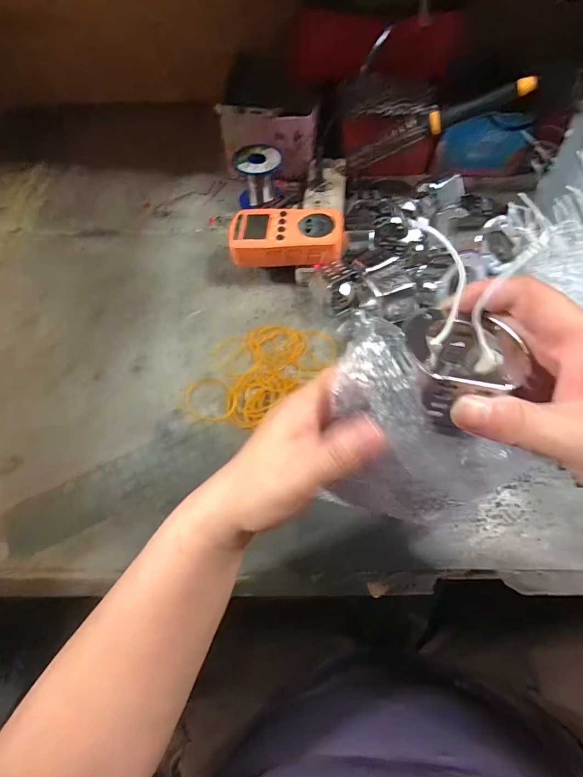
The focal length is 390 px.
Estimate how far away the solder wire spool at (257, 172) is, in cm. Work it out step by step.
Edges: (257, 145), (257, 208)
Real size ≈ 8.8 cm
Size in the image = 208 − 145 = 63 px
Distance = focal length × real size / size in the image = 390 × 8.8 / 63 = 54.5 cm
